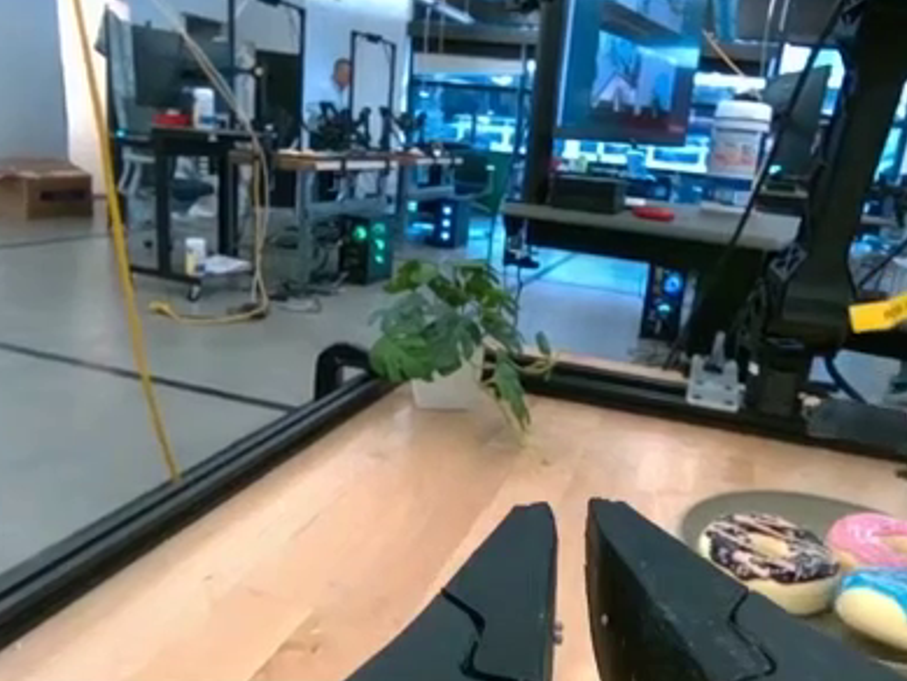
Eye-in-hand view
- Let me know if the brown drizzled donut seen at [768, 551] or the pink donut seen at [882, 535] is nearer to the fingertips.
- the brown drizzled donut
